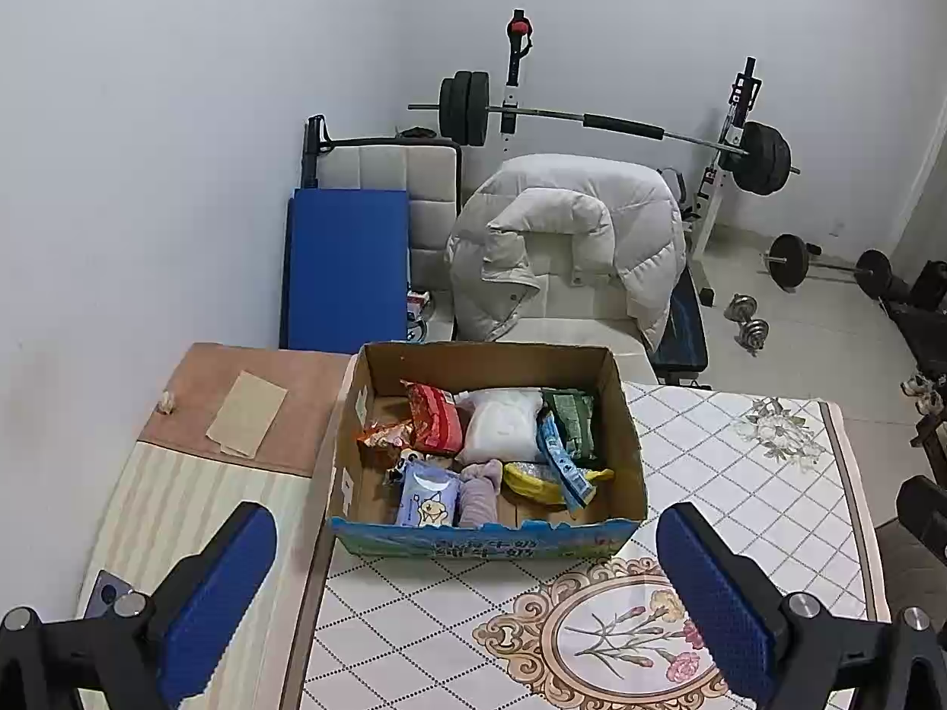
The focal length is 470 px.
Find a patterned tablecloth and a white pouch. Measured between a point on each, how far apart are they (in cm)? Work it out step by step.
Patterned tablecloth: pixel (728, 462), depth ≈ 60.5 cm
White pouch: pixel (499, 424), depth ≈ 57.9 cm
Gap across the image ≈ 35.4 cm
Depth gap = 60.5 − 57.9 = 2.6 cm
Straight-line distance = √(gap across the image² + depth gap²) = √(35.4² + 2.6²) = 35.5 cm
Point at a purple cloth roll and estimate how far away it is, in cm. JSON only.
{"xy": [480, 492], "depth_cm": 53.5}
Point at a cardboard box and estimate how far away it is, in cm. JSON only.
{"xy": [488, 534], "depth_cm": 44.0}
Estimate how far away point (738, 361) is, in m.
1.680
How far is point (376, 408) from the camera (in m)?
0.656
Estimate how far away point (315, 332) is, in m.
1.062
